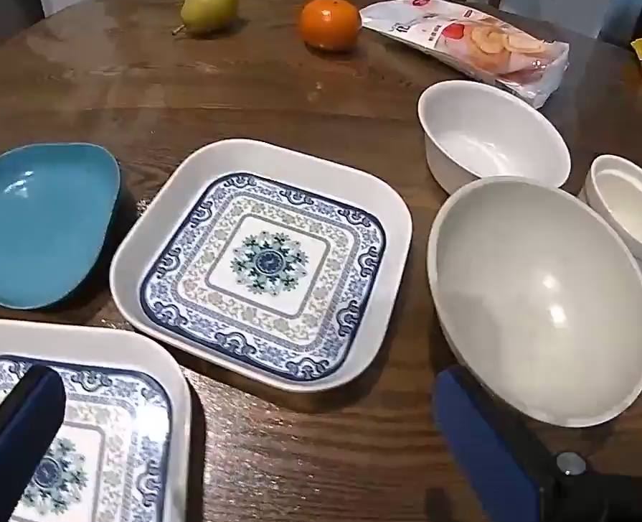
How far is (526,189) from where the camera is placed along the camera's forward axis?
23.9 centimetres

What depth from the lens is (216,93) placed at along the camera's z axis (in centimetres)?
34.5

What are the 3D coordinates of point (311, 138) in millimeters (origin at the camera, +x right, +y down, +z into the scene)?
(-6, -90, 319)

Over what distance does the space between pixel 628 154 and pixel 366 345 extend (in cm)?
37.7

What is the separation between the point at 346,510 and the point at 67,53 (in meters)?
0.487

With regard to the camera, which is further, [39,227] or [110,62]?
[110,62]

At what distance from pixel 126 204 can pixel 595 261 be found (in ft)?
0.976

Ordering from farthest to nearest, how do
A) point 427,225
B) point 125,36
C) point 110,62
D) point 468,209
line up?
point 125,36 → point 110,62 → point 427,225 → point 468,209

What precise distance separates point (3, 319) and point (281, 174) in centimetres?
20.0

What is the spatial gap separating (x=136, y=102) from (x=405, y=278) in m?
0.260

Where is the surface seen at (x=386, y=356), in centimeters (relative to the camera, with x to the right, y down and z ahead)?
(3.5, 5.0, 22.6)

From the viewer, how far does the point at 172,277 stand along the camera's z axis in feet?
0.776

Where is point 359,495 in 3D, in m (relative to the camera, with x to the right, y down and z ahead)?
(0.021, 0.108, 0.183)

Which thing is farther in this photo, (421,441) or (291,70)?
(291,70)

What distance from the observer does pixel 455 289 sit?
22.3 cm

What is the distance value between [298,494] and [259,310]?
0.098 metres

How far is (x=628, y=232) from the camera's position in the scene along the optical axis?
21.3 centimetres

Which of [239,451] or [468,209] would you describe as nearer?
[239,451]

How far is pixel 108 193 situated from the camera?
0.250 metres

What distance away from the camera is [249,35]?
1.350 ft

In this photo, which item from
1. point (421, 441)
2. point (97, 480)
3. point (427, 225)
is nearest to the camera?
point (97, 480)

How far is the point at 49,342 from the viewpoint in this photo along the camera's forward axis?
7.81 inches

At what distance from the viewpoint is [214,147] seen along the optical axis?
276 mm
